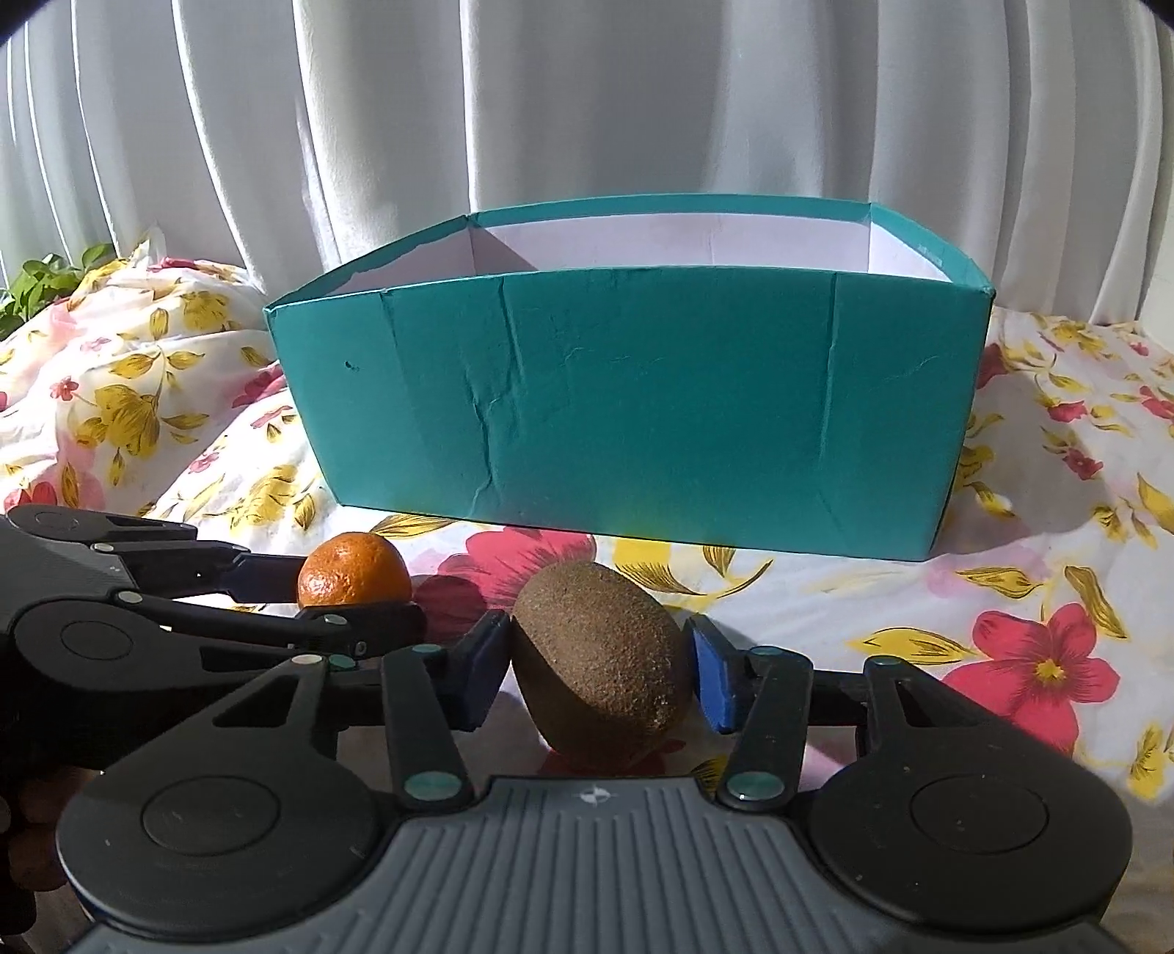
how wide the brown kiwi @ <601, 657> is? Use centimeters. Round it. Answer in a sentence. Edge to edge, the brown kiwi @ <601, 657> spans 4 cm.
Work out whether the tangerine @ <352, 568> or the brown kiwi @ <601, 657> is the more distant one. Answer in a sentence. As for the tangerine @ <352, 568> and the brown kiwi @ <601, 657>, the farther away is the tangerine.
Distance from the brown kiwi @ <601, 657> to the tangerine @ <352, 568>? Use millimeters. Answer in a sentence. The brown kiwi @ <601, 657> lies at a distance from the tangerine @ <352, 568> of about 104 mm.
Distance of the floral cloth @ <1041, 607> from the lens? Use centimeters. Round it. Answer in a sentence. Along the camera's viewing axis, the floral cloth @ <1041, 607> is 15 cm out.
